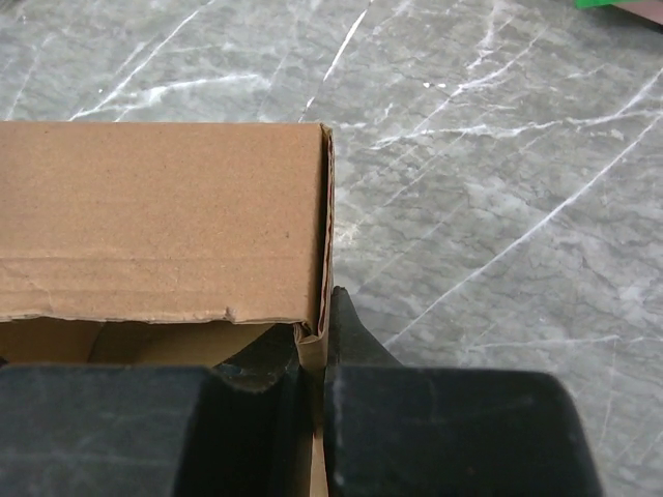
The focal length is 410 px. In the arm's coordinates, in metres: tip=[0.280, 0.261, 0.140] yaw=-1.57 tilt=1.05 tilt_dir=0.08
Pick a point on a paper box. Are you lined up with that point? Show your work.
Paper box: pixel (160, 242)
Where the gripper would land if lowered straight down: (324, 296)
Offset right in the image ~ -0.023 m
Offset up in the image ~ 0.008 m
Image right, in the arm's axes = (cos(yaw), sin(yaw)) = (cos(-1.57), sin(-1.57)) = (0.001, -1.000)
Image up, in the arm's axes = (-sin(yaw), cos(yaw)) = (1.000, 0.001)
Move = offset right * image right + offset up * image up = -0.023 * (0.001, -1.000) + 0.008 * (1.000, 0.001) = (0.008, 0.023) m
Goal = tip + move = (0.280, 0.261) + (0.008, 0.023) = (0.288, 0.284) m
Distance to move = sqrt(0.008**2 + 0.023**2) = 0.024 m
Lined up (within 0.02 m)? 0.024 >= 0.02, so no
